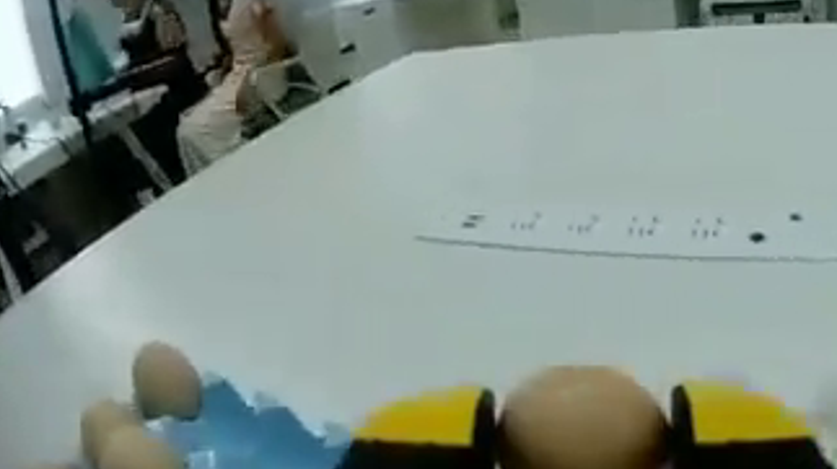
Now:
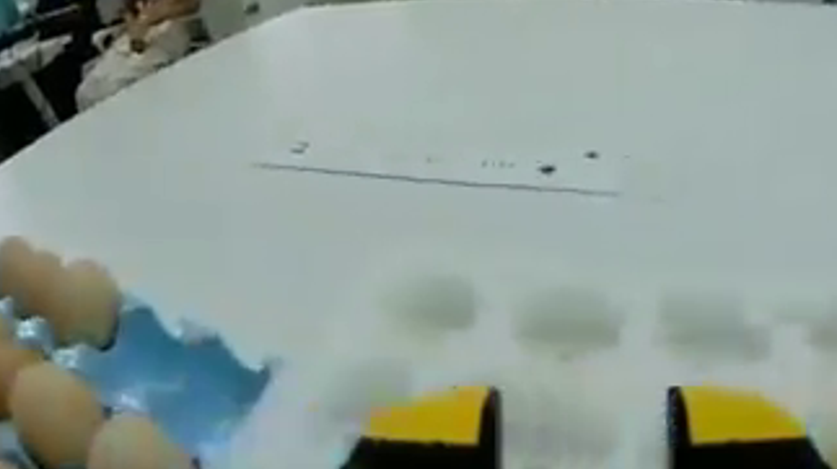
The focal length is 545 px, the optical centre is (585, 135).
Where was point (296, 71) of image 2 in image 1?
[428, 127]
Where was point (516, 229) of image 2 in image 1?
[733, 307]
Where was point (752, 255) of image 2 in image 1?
out of view
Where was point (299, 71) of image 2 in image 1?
[431, 127]
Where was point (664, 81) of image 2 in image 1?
[825, 125]
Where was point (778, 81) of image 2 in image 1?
out of view
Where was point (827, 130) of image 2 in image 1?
out of view
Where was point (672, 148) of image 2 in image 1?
out of view
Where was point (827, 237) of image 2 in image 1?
out of view
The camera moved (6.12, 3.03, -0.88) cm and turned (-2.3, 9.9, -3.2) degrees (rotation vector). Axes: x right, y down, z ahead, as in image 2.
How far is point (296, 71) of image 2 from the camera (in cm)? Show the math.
In image 1: (428, 127)
Lens distortion: too large to triangulate
Estimated depth ≈ 57.8 cm
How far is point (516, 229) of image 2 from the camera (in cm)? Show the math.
In image 1: (733, 307)
Lens distortion: too large to triangulate
Estimated depth ≈ 28.4 cm
